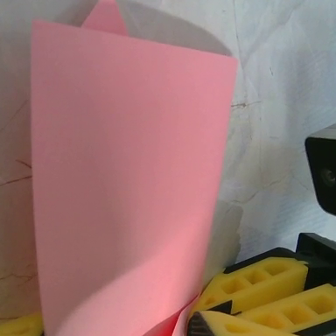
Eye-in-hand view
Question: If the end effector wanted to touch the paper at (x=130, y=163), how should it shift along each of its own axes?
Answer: 0 cm right, 4 cm up, 2 cm forward.

